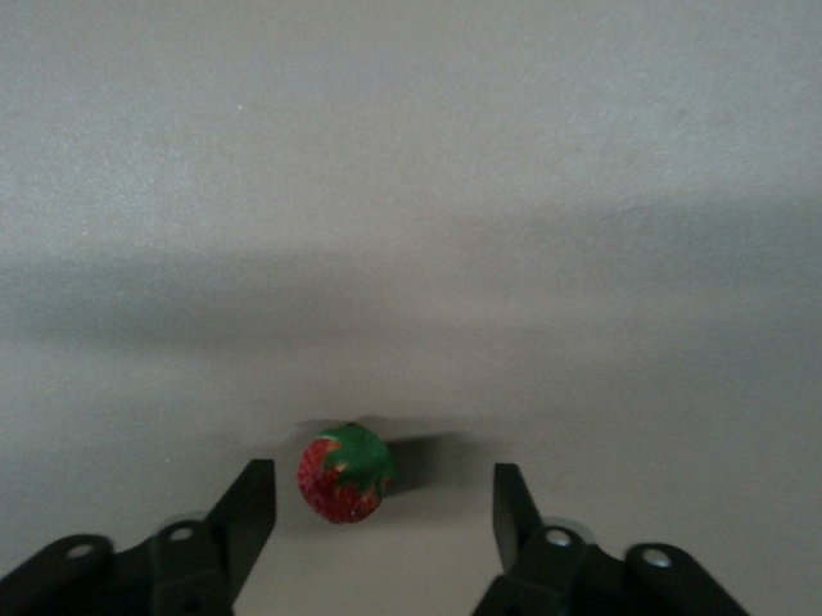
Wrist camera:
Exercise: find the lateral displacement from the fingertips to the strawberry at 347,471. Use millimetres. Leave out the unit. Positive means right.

-11

